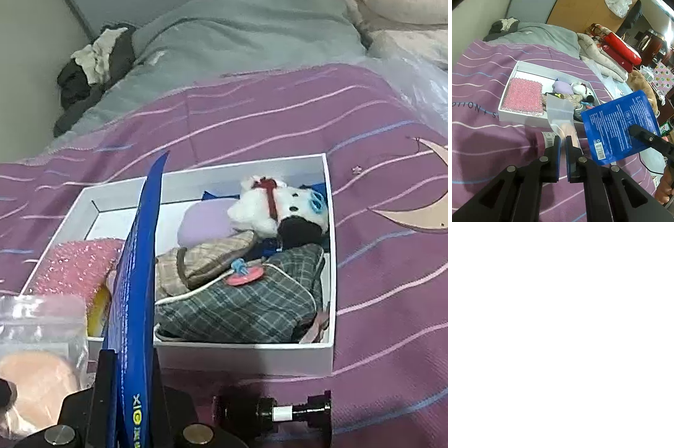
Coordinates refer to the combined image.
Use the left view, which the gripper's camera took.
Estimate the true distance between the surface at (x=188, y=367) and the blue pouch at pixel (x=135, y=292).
16.5 cm
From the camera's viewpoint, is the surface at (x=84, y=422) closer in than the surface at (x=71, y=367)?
Yep
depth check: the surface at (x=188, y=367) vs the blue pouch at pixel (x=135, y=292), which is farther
The surface at (x=188, y=367)
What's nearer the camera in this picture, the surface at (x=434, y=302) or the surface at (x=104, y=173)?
The surface at (x=434, y=302)
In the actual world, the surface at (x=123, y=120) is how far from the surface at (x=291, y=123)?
23.6 cm
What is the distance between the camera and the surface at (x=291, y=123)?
39.5 cm
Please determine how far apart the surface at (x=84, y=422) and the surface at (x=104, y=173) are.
40.4 cm
